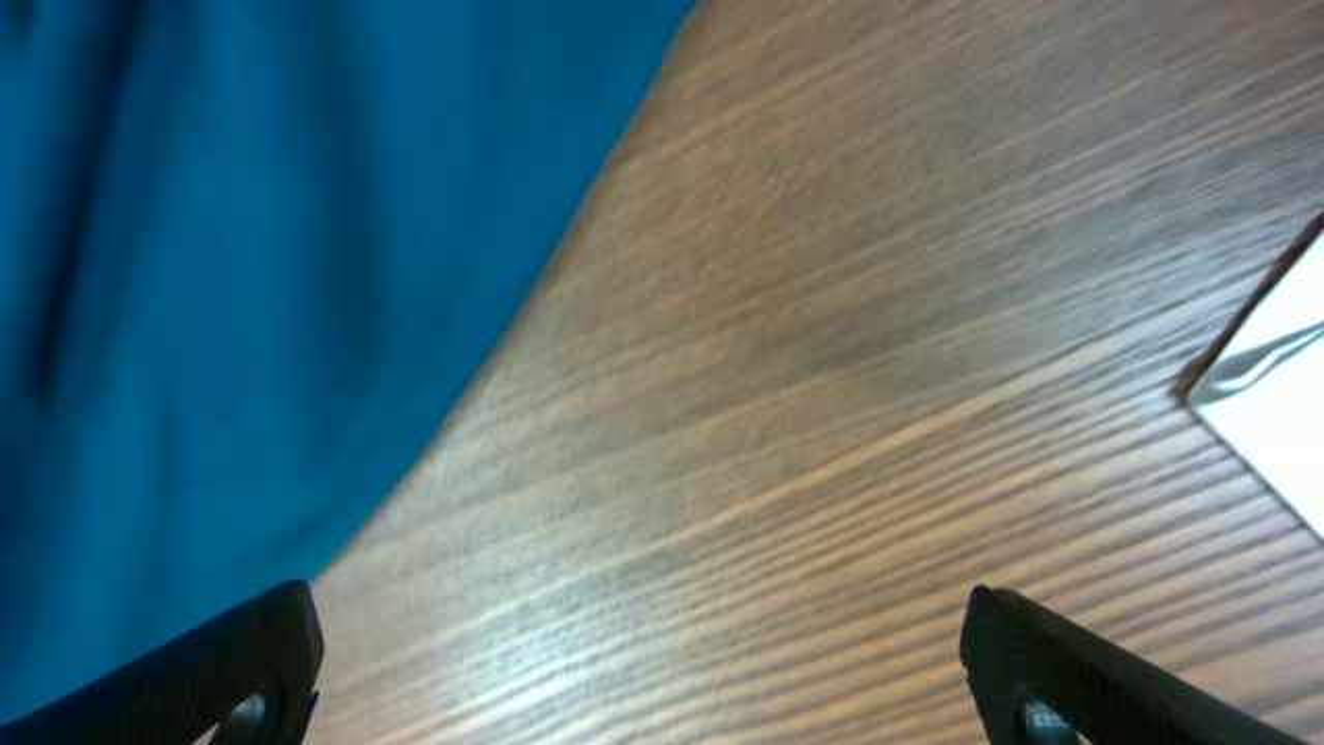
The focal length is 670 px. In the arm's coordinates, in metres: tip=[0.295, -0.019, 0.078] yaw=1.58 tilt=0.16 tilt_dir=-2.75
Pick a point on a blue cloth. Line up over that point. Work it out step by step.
Blue cloth: at (301, 166)
Going straight down, the gripper lands at: (676, 406)
Error right in the picture ≈ -0.096 m
Error up in the picture ≈ 0.062 m
Picture right, in the arm's axes = (cos(yaw), sin(yaw)) = (cos(1.58), sin(1.58)) = (-0.009, 1.000)
Picture up, in the arm's axes = (-sin(yaw), cos(yaw)) = (-1.000, -0.009)
Move = error right * picture right + error up * picture up = -0.096 * (-0.009, 1.000) + 0.062 * (-1.000, -0.009) = (-0.061, -0.097) m
New position = tip + move = (0.295, -0.019) + (-0.061, -0.097) = (0.234, -0.116) m
Length of the move = sqrt((-0.061)^2 + (-0.097)^2) = 0.115 m
Lined up before moving (within 0.02 m)? 0.115 >= 0.02, so no
